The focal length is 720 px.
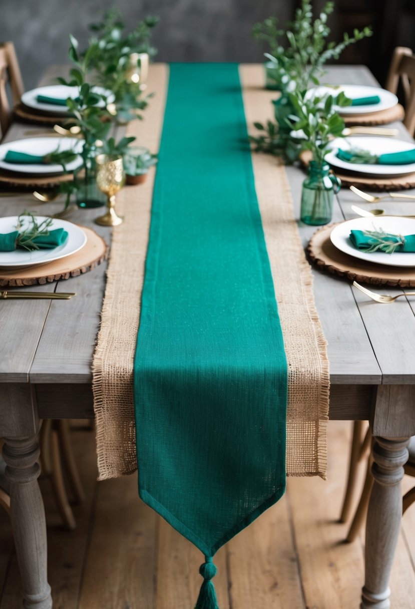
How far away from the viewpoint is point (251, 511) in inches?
51.8

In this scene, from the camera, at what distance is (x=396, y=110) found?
2.46 m

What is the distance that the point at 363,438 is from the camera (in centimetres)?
213

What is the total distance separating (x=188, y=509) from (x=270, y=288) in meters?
0.46

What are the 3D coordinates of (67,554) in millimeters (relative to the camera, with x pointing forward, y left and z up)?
(1938, 376, -671)

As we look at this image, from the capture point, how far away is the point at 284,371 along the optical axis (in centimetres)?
121

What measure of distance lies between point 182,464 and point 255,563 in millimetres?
753

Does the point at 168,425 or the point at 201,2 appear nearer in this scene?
the point at 168,425

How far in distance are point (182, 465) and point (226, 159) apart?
1127mm

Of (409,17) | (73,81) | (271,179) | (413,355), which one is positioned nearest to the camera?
(413,355)

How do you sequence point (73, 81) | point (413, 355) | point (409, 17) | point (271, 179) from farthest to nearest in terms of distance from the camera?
point (409, 17)
point (271, 179)
point (73, 81)
point (413, 355)

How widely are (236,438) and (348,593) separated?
31.6 inches

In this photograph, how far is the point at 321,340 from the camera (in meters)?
1.27

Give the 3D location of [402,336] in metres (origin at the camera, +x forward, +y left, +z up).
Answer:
(1.29, -0.35, -0.06)

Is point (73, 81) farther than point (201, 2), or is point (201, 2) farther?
point (201, 2)

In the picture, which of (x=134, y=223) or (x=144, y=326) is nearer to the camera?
(x=144, y=326)

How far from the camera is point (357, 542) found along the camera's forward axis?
198 centimetres

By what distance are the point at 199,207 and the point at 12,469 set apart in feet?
2.64

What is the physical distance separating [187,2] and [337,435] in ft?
11.1

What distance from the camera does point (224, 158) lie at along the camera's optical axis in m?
2.16

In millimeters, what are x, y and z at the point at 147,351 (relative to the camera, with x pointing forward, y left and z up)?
(1245, 103, -81)

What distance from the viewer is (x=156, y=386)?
1.22 metres

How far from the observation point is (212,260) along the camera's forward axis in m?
1.58
